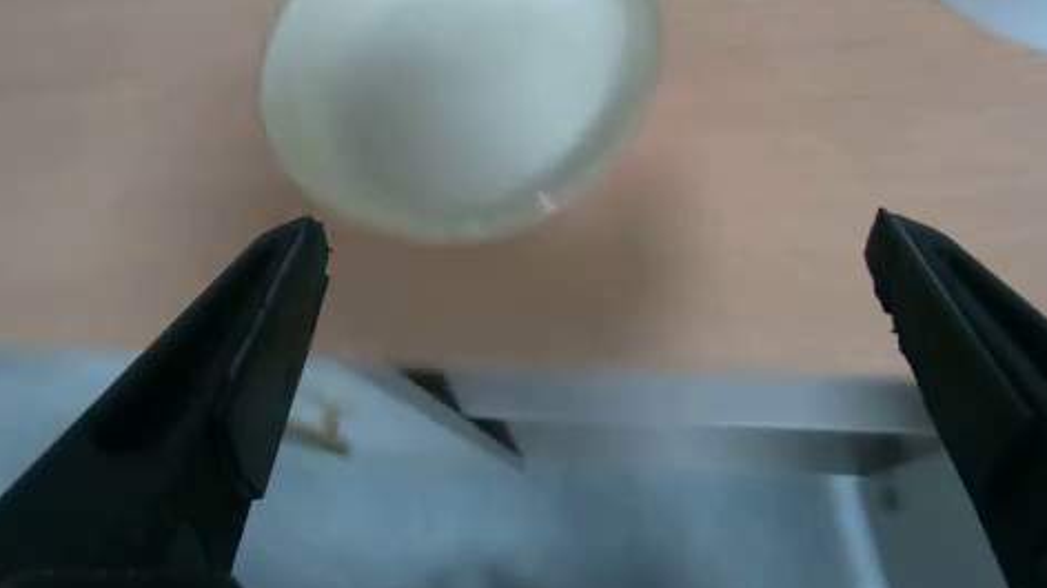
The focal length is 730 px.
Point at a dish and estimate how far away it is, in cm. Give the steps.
Pixel: (462, 65)
Endpoints: (262, 68), (657, 68)
Size in the image = 657 − 262 = 395 px
Real size ≈ 14.3 cm
Distance = focal length × real size ÷ size in the image = 730 × 14.3 ÷ 395 = 26.4 cm
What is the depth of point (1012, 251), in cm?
22.2
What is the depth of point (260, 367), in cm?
9.2
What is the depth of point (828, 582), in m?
0.814
